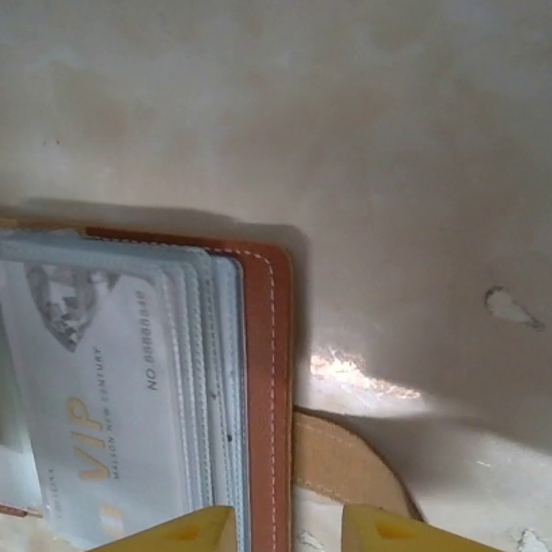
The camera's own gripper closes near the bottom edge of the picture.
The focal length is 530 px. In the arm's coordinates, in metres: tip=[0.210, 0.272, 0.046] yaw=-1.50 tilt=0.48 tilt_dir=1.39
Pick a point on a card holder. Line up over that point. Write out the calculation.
Card holder: at (249, 276)
Where the gripper would land: (362, 431)
Offset right in the picture ~ -0.027 m
Offset up in the picture ~ 0.036 m
Picture right, in the arm's axes = (cos(yaw), sin(yaw)) = (cos(-1.50), sin(-1.50)) = (0.071, -0.997)
Picture up, in the arm's axes = (-sin(yaw), cos(yaw)) = (0.997, 0.071)
Move = offset right * picture right + offset up * picture up = -0.027 * (0.071, -0.997) + 0.036 * (0.997, 0.071) = (0.034, 0.029) m
Goal = tip + move = (0.210, 0.272) + (0.034, 0.029) = (0.244, 0.301) m
Length of the move = sqrt(0.034**2 + 0.029**2) = 0.045 m
Lined up before the move (within 0.02 m)? 0.045 >= 0.02, so no
